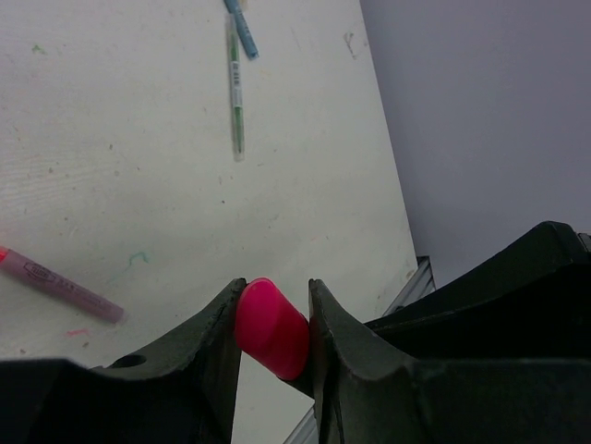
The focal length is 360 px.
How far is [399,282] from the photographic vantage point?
25.79 inches

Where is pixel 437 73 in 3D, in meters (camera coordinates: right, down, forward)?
(0.254, -0.282, 0.668)

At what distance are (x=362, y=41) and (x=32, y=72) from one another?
56.4cm

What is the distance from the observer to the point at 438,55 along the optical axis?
0.659m

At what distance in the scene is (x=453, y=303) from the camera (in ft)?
0.510

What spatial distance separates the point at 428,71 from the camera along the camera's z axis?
67.4 centimetres

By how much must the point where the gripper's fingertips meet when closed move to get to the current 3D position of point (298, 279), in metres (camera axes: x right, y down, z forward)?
(0.005, 0.039, 0.265)

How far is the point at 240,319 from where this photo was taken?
4.49 inches

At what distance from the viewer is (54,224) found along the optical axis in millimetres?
220

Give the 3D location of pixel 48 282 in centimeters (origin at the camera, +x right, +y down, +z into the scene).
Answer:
(-14.7, 3.4, 20.7)

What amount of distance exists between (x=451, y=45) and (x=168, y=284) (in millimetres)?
639

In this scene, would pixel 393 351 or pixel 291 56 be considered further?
pixel 291 56

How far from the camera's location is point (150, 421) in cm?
5.1

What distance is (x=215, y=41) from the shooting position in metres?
0.350

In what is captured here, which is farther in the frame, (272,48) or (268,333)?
(272,48)

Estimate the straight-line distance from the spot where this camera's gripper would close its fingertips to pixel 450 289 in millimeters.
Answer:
76

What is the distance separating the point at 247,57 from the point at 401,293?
467 mm

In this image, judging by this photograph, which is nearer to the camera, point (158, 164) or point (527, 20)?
point (158, 164)

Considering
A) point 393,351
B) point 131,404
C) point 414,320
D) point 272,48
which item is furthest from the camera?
point 272,48

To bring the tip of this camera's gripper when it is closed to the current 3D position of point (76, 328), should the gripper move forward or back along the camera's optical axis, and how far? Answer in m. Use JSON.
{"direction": "forward", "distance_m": 0.074}

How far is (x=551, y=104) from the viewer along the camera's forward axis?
58.8 centimetres

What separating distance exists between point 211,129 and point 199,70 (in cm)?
5.4

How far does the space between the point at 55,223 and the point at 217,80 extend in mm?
199

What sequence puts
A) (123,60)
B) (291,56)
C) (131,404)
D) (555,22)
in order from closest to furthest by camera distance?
(131,404)
(123,60)
(291,56)
(555,22)

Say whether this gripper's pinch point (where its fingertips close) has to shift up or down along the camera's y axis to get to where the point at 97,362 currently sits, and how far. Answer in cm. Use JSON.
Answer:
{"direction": "down", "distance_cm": 6.4}

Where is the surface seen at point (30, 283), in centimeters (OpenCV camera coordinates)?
(-15.5, 3.4, 20.4)
